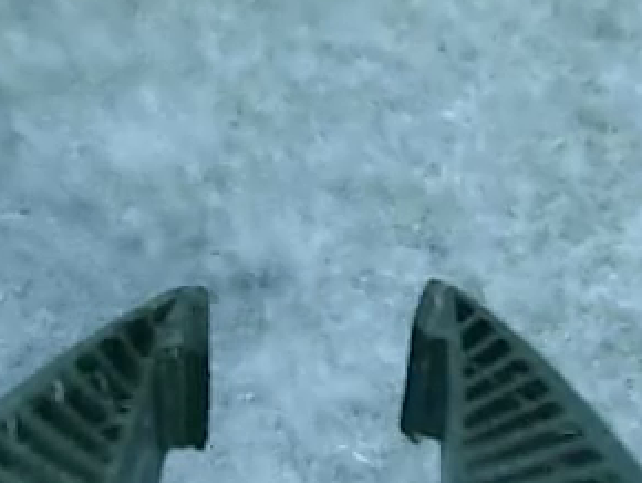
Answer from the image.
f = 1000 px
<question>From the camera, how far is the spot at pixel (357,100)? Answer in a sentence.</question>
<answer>That's 0.174 metres.</answer>
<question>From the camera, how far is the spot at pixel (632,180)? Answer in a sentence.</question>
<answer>That's 0.172 metres.</answer>
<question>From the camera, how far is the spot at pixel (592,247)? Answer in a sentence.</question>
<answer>That's 0.170 metres.</answer>
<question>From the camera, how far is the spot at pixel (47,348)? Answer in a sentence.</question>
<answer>That's 0.167 metres.</answer>
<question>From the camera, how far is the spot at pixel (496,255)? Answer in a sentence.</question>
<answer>That's 0.170 metres.</answer>
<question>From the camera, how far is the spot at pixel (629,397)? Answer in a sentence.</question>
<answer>That's 0.167 metres.</answer>
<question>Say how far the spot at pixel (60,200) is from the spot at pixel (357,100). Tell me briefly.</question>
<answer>Around 0.054 metres.</answer>
